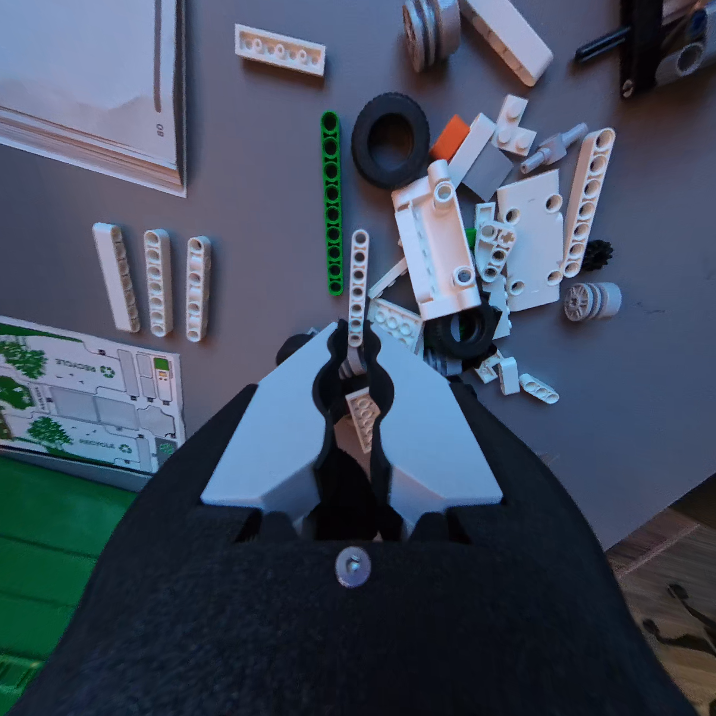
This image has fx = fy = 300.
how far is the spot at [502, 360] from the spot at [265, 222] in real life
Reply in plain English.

It comes to 140mm.

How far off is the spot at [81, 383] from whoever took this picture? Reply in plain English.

Around 191mm.

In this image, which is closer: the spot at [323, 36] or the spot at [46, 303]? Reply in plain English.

Looks like the spot at [323, 36].

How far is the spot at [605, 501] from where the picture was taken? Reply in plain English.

Estimated at 220mm.

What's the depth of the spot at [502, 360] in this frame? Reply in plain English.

164mm.

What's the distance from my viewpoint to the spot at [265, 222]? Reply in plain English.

About 140mm from the camera.

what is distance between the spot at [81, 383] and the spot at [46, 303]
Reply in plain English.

~53mm

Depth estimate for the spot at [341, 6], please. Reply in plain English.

It's about 105mm away.

